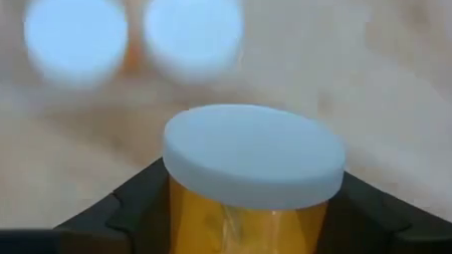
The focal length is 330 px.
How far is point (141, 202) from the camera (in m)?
0.07
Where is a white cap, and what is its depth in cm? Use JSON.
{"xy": [195, 9], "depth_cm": 14.4}
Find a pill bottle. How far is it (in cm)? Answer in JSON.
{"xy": [255, 158], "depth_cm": 7.6}
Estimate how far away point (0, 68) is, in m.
0.20
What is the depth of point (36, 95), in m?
0.21
